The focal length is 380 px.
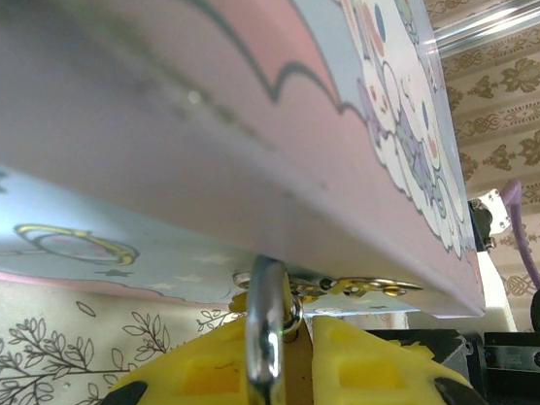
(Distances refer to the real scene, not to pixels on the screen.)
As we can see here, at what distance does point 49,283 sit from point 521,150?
2.343 feet

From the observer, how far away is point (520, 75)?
64.1cm

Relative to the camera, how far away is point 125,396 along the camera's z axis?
0.062 metres

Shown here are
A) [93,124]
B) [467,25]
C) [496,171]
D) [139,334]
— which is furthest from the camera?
[467,25]

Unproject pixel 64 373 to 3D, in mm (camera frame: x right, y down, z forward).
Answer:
(-45, 37, 84)

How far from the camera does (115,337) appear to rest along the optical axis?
9.5 cm

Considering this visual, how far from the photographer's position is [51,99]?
29 millimetres

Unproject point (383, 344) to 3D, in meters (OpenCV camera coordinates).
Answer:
(0.023, 0.028, 0.075)

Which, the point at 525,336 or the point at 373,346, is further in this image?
the point at 525,336

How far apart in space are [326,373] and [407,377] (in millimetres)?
14

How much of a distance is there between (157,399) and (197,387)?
0.015 metres

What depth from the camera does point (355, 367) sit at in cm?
7.1

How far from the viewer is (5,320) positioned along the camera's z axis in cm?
7.7

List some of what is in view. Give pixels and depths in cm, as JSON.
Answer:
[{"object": "tin", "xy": [213, 111], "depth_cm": 3.2}, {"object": "padlock", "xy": [265, 339], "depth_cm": 6.1}]

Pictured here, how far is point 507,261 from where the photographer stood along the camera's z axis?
0.584 m

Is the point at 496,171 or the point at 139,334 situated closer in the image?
the point at 139,334

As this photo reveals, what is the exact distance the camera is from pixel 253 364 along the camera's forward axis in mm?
62

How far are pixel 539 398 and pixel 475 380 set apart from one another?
2.2 centimetres
